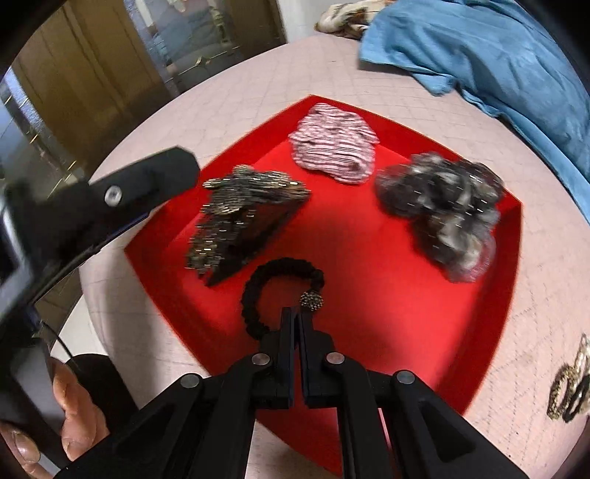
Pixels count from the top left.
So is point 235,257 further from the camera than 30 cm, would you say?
nope
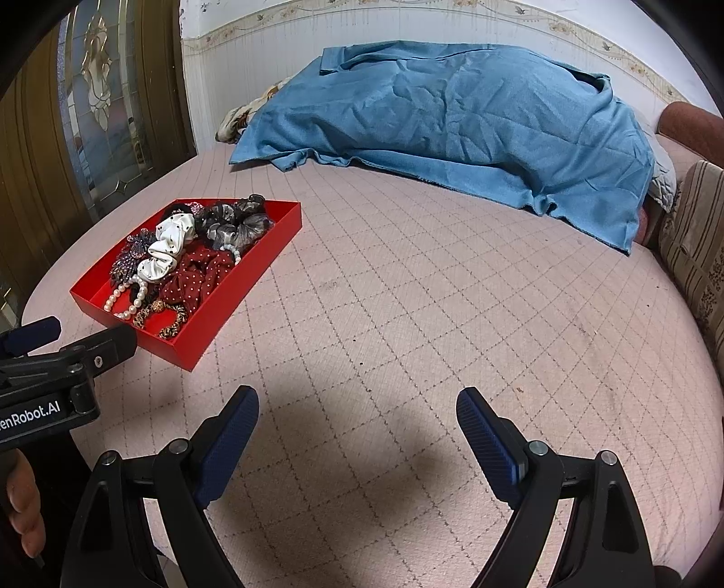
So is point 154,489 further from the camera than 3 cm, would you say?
yep
